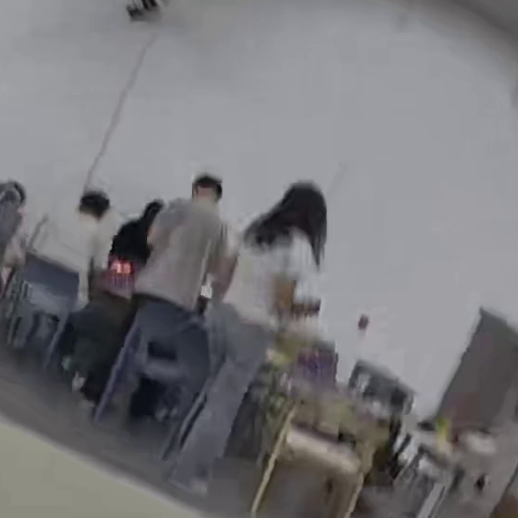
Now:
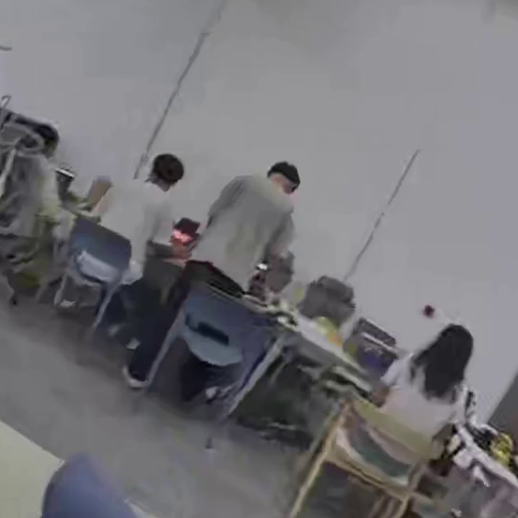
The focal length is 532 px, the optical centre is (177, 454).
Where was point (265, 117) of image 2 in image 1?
[193, 149]
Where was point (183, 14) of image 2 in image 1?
[109, 61]
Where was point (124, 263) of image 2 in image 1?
[71, 294]
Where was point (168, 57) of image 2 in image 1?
[97, 105]
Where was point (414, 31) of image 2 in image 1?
[327, 61]
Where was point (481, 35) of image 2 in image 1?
[391, 58]
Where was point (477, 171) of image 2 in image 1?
[396, 187]
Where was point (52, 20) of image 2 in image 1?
out of view
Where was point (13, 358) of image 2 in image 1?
out of view
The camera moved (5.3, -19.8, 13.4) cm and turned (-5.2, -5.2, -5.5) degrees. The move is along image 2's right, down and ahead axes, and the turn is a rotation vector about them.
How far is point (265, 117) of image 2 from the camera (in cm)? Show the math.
Same point in image 1: (193, 149)
Lens distortion: too large to triangulate
Estimated depth ~ 474.6 cm
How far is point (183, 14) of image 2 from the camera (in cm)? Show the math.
Same point in image 1: (109, 61)
Lens distortion: too large to triangulate
Estimated depth ~ 453.5 cm
